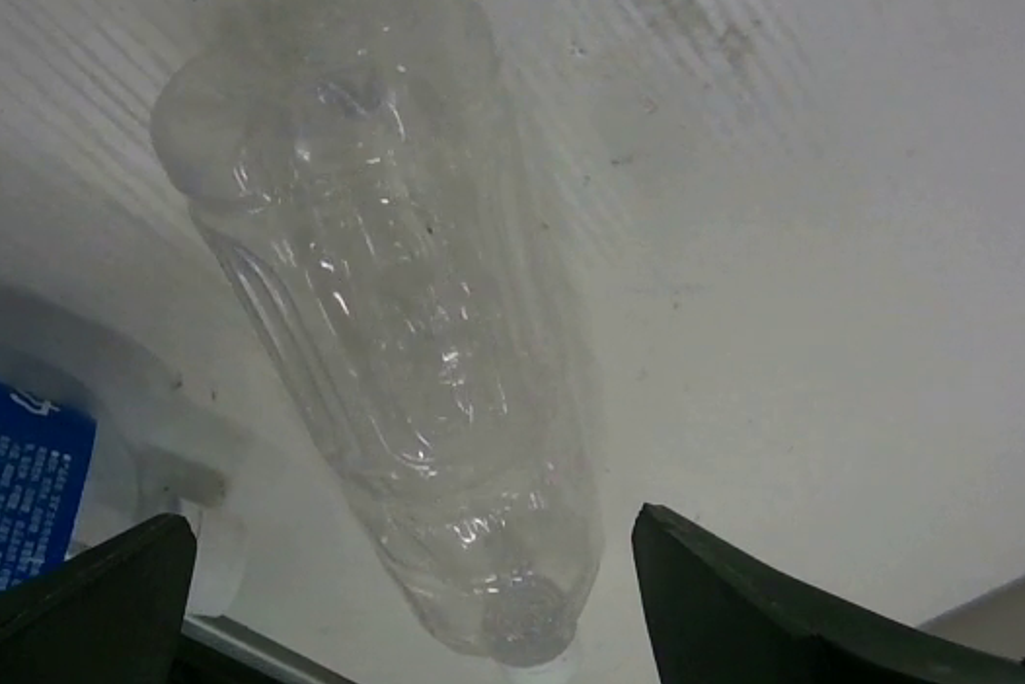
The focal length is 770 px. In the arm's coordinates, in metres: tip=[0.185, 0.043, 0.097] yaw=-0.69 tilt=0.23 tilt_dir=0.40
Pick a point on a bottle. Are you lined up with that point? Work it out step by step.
Bottle: at (341, 149)
Going straight down, the gripper lands at: (387, 316)
Error right in the picture ≈ -0.008 m
Error up in the picture ≈ 0.047 m
Picture right, in the arm's axes = (cos(yaw), sin(yaw)) = (cos(-0.69), sin(-0.69)) = (0.771, -0.637)
Picture up, in the arm's axes = (-sin(yaw), cos(yaw)) = (0.637, 0.771)
Move = error right × picture right + error up × picture up = -0.008 × (0.771, -0.637) + 0.047 × (0.637, 0.771) = (0.024, 0.041) m
Goal = tip + move = (0.185, 0.043) + (0.024, 0.041) = (0.209, 0.084) m
Length of the move = √(0.024² + 0.041²) = 0.048 m
Lined up (within 0.02 m)? 0.048 ≥ 0.02, so no
